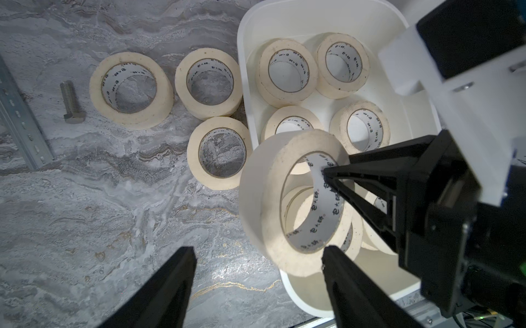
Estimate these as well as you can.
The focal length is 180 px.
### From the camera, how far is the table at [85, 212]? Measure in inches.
11.6 inches

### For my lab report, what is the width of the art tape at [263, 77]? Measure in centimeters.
11.4 centimeters

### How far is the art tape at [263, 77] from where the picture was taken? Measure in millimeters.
329 millimeters

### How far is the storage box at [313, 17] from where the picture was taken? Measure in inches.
13.5 inches

